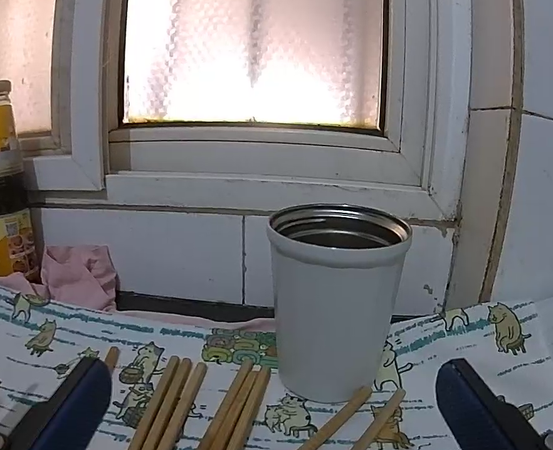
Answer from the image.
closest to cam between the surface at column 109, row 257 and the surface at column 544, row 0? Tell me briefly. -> It looks like the surface at column 544, row 0 is nearer.
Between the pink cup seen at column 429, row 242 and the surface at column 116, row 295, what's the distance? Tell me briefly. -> I can't find the pink cup in this picture.
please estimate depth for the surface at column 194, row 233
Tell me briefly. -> It's 36.6 centimetres away.
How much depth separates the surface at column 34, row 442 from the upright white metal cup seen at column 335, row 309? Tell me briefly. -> The gap is 14.9 centimetres.
